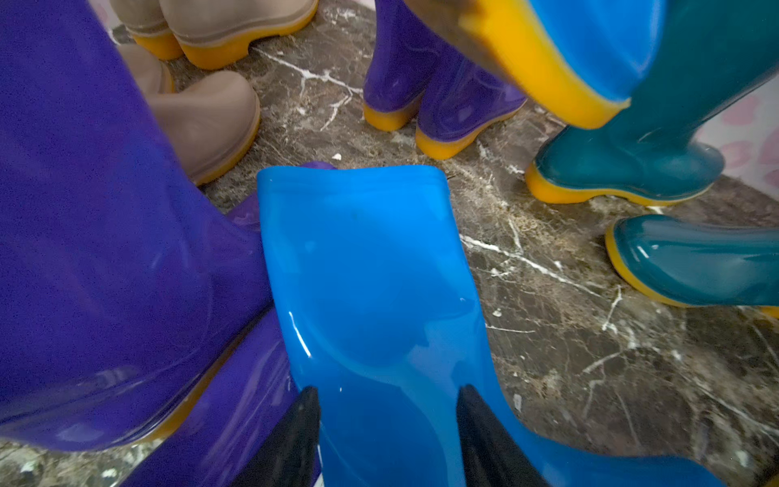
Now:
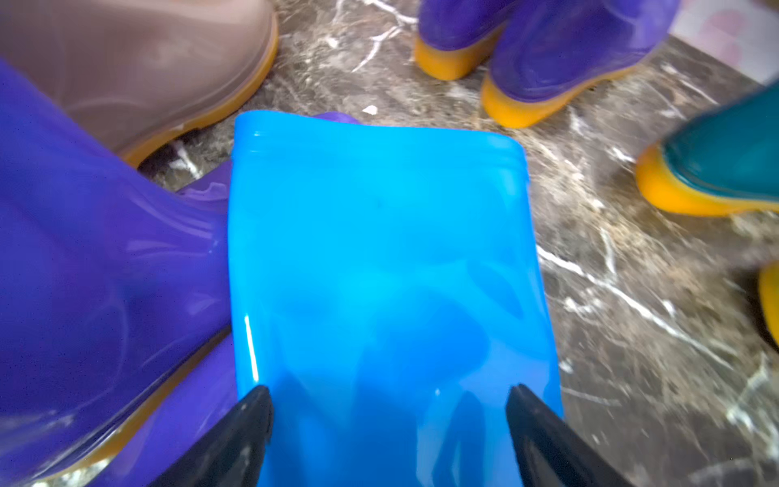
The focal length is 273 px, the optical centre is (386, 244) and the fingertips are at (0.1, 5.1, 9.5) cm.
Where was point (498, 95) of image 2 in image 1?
[426, 138]
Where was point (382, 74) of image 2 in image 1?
[342, 130]
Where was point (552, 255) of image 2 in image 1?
[478, 241]
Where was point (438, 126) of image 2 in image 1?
[388, 163]
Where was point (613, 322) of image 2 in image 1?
[524, 280]
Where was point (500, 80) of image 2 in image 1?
[425, 129]
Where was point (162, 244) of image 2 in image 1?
[227, 249]
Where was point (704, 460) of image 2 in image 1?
[592, 358]
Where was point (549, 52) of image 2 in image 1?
[454, 107]
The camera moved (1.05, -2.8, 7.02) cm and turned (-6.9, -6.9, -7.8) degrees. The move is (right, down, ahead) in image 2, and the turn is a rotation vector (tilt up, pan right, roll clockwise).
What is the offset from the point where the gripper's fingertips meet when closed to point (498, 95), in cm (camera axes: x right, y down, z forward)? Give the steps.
Match in image 1: (426, 138)
Lens distortion: small
With the camera's turn undone = (426, 138) rotated by (6.9, 6.9, 7.8) degrees = (481, 104)
Parallax in x = 481 - 498 = -17 px
Pixels from centre = 481 - 386 = 95 px
Depth = (focal length · move right - pixels from centre · move ahead) / parallax = (273 · 1.05 - 95 · 7.02) / (-17) = (286.65 - 666.9) / (-17) = -380.25 / (-17) = 22.4 cm
Right of the camera ≈ 9.2 cm
Down from the camera ≈ -11.4 cm
Offset = (right, down, depth) - fingertips = (9.2, -11.4, 22.4) - (0.1, 5.1, 9.5) = (9.1, -16.5, 12.9) cm
Between the fingers? no
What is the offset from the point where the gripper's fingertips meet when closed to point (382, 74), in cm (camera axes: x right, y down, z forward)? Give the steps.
Match in image 1: (342, 130)
Lens distortion: small
With the camera's turn undone = (342, 130) rotated by (6.9, 6.9, 7.8) degrees = (392, 87)
Parallax in y = 87 - 74 = 13 px
Pixels from centre = 87 - 244 = -157 px
Depth = (focal length · move down - pixels from centre · move ahead) / parallax = (273 · (-2.8) - (-157) · 7.02) / 13 = (-764.4 - (-1102.14)) / 13 = 337.74 / 13 = 26.0 cm
Right of the camera ≈ -0.4 cm
Down from the camera ≈ -15.2 cm
Offset = (right, down, depth) - fingertips = (-0.4, -15.2, 26.0) - (0.1, 5.1, 9.5) = (-0.5, -20.3, 16.5) cm
Between the fingers? no
